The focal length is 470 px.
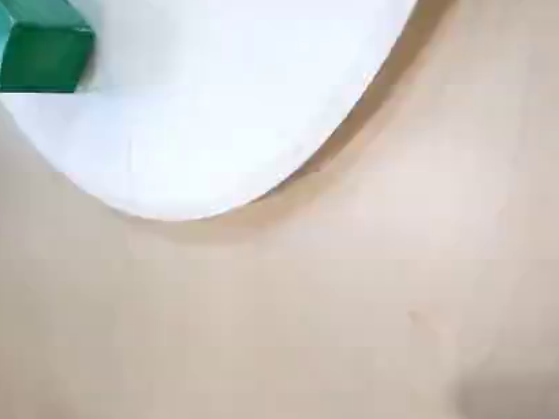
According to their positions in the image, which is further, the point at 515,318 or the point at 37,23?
the point at 37,23

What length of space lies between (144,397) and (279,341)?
72mm

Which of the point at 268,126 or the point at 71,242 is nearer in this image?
the point at 268,126

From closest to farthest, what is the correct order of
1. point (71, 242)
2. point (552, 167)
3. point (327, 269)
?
point (552, 167) < point (327, 269) < point (71, 242)

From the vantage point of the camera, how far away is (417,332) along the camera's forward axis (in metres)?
0.093

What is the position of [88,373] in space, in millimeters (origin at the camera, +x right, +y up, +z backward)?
(-75, -64, -181)

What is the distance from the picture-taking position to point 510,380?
0.085m

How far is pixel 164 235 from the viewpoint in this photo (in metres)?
0.133

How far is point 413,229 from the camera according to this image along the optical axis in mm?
89

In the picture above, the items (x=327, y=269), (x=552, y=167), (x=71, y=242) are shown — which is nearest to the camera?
(x=552, y=167)

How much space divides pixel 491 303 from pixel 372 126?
39 mm

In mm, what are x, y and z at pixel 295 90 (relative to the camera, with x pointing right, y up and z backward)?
(3, 22, -91)

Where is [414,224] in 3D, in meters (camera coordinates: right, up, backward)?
(0.025, -0.003, -0.088)

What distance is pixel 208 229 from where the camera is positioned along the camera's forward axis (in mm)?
123

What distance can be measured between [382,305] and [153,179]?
6.6cm

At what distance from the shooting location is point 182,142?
0.114m

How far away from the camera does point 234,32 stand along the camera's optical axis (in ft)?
0.326

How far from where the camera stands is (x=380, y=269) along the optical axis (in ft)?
0.311

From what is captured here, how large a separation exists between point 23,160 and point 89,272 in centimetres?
4.8

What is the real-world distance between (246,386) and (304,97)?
0.264 feet

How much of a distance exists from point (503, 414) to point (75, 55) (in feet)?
0.422

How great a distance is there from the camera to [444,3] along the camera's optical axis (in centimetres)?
7.8
